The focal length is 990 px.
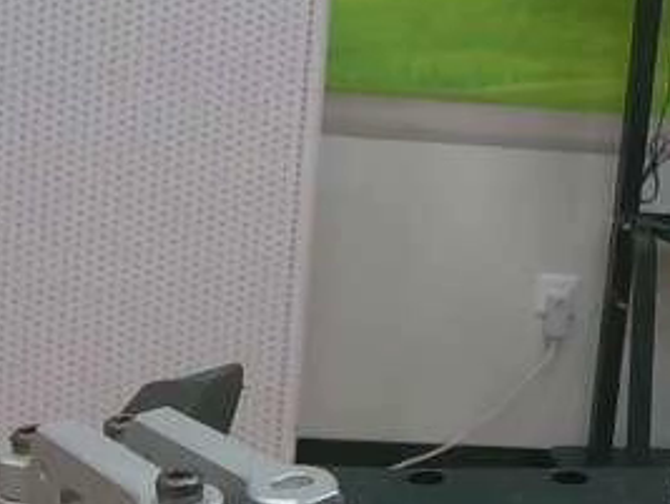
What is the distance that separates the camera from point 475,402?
6.861 ft

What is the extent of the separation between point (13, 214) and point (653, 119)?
1238 mm

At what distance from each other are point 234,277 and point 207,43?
34.5 centimetres

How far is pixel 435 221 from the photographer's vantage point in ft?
6.592

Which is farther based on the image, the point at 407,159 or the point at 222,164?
the point at 407,159

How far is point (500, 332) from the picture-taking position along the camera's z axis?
2.059m

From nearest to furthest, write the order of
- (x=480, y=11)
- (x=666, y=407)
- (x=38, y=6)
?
1. (x=38, y=6)
2. (x=480, y=11)
3. (x=666, y=407)

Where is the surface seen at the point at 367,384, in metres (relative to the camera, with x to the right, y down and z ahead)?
(0.071, 0.273, 2.084)

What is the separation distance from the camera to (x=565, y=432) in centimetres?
210.5

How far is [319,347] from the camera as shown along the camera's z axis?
80.91 inches

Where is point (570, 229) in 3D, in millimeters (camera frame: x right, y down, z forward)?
(488, -46, 2013)

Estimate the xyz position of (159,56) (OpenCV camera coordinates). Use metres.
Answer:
(-0.250, -0.281, 1.421)

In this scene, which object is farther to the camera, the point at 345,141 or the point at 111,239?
the point at 345,141

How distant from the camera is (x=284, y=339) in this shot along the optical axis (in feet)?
4.942

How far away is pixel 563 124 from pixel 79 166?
98.7cm

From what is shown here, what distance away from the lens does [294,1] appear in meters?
1.410

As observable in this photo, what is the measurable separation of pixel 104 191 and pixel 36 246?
126 millimetres

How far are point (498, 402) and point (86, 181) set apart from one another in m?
1.034

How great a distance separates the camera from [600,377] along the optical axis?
6.377 ft

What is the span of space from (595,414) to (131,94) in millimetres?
1117

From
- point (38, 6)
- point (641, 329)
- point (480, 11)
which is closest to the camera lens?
point (38, 6)

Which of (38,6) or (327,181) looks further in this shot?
(327,181)

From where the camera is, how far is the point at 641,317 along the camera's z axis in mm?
1764
